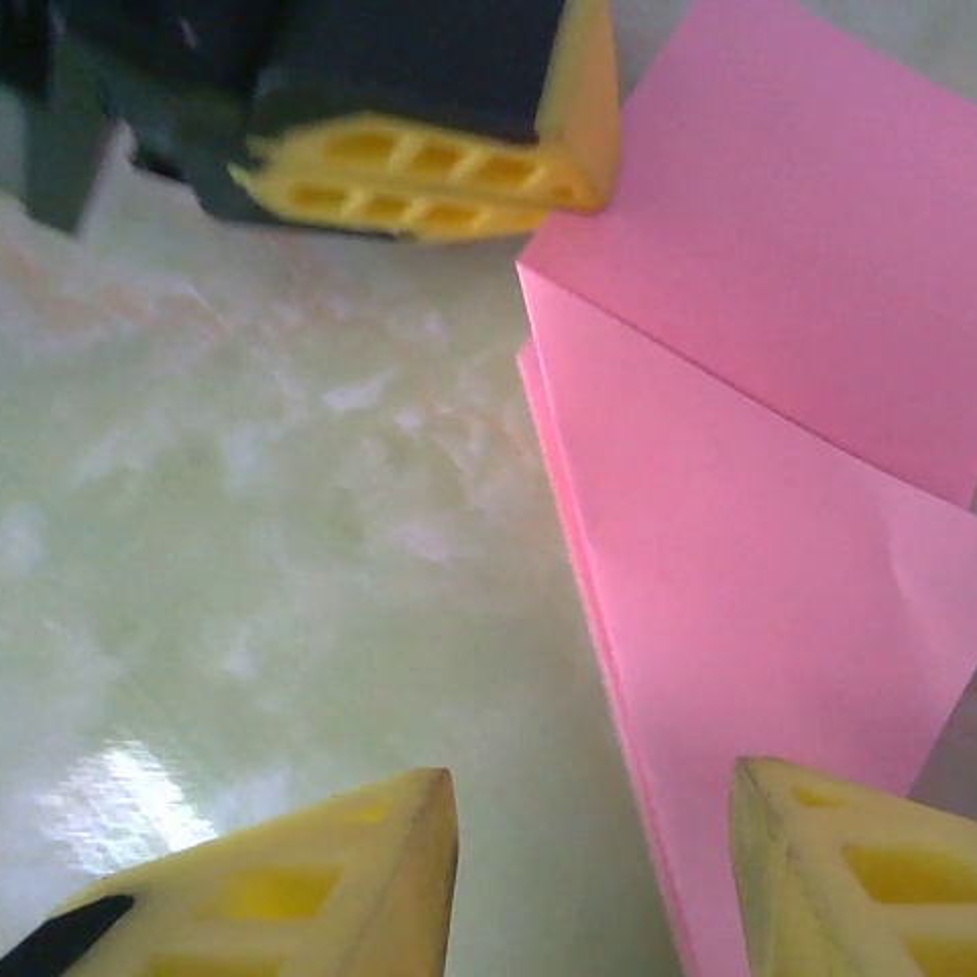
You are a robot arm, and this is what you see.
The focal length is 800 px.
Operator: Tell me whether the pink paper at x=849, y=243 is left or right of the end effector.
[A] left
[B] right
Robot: B
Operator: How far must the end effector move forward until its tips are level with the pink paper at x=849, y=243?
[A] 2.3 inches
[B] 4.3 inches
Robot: B
